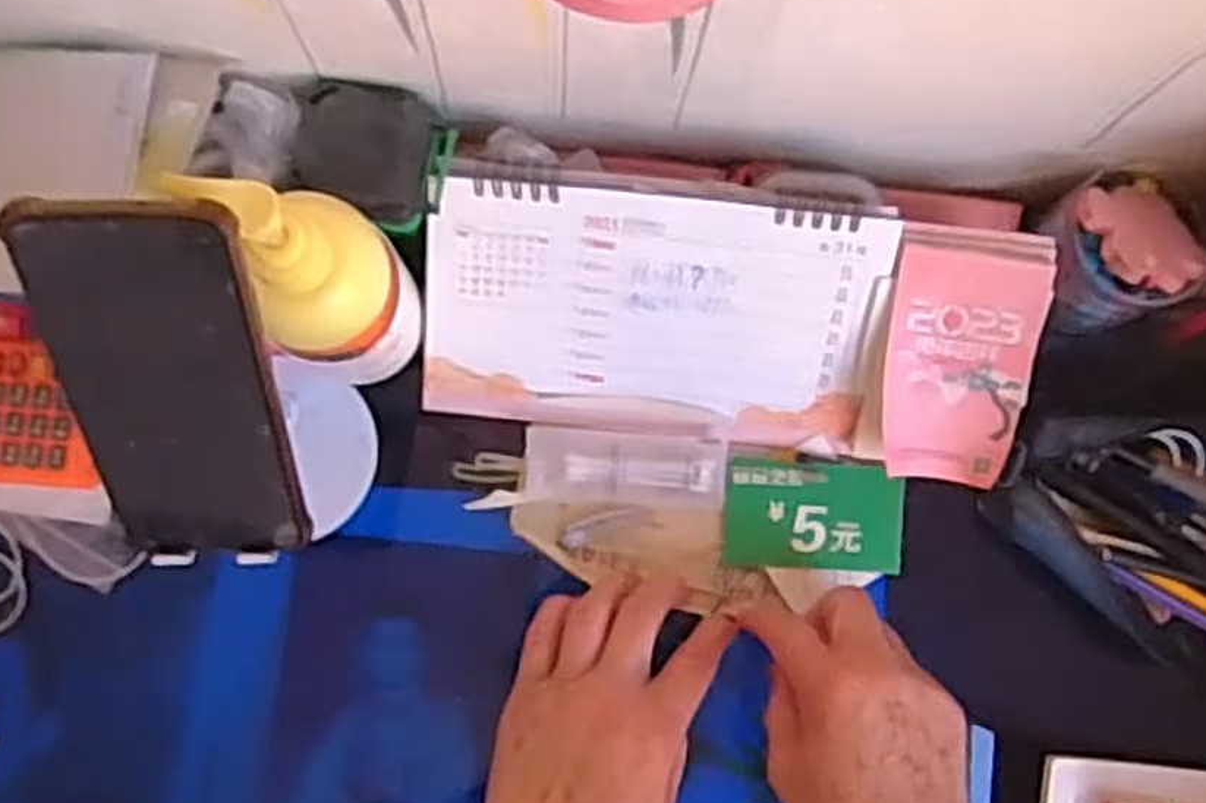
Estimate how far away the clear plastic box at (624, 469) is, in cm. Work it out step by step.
Edge pixels: (524, 463), (726, 469)
Real size parallel to the image plane ≈ 10.2 cm
Size in the image = √((726 − 524)² + (469 − 463)²) = 202 px
Focal length ≈ 1110 px
Depth = focal length × real size / size in the image = 1110 × 10.2 / 202 = 56.0 cm
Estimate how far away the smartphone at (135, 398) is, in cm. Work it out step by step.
Edge pixels: (108, 200), (208, 553)
Real size parallel to the image plane ≈ 13.5 cm
Size in the image = √((208 − 108)² + (553 − 200)²) = 367 px
Depth = focal length × real size / size in the image = 1110 × 13.5 / 367 = 40.8 cm
